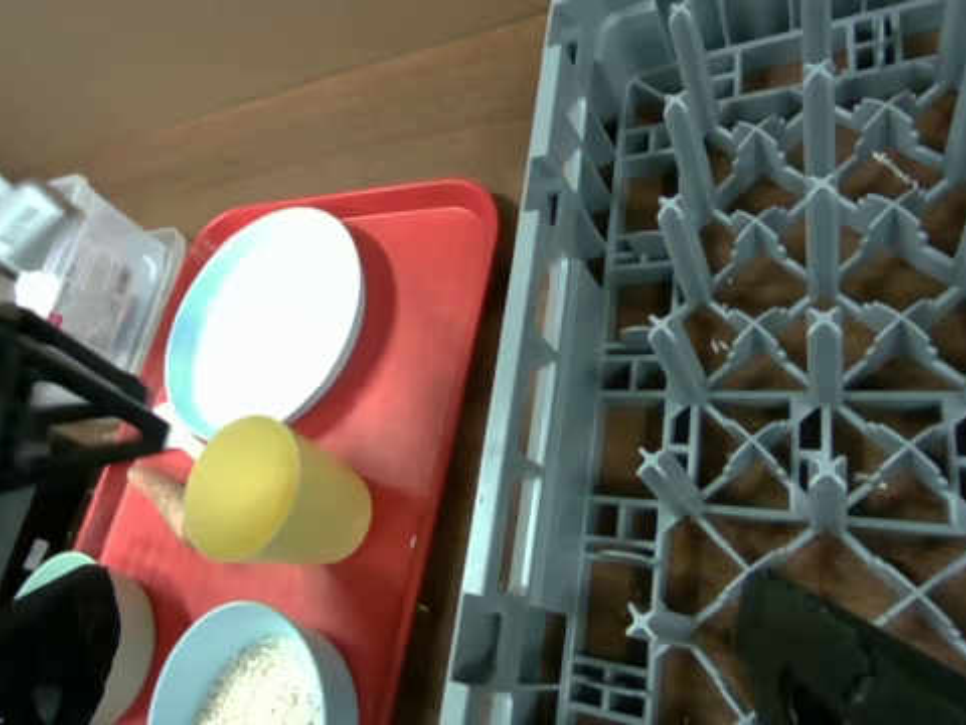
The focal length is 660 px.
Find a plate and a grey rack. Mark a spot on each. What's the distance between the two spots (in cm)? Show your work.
Plate: at (264, 331), depth ≈ 48.4 cm
Grey rack: at (649, 111), depth ≈ 38.0 cm
Difference across the image ≈ 27.9 cm
Depth difference = 48.4 - 38.0 = 10.4 cm
Straight-line distance = sqrt(difference across the image^2 + depth difference^2) = sqrt(27.9^2 + 10.4^2) = 29.8 cm
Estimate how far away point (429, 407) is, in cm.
38.9
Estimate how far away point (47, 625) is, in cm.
7.8
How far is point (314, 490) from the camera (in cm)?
32.5
